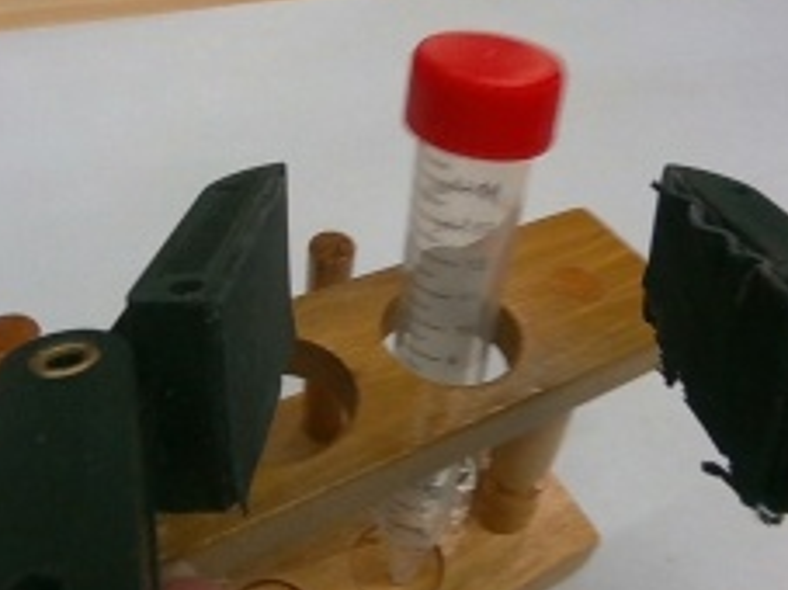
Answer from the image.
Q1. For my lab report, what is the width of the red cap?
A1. 1.9 cm

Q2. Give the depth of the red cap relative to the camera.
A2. 9.4 cm

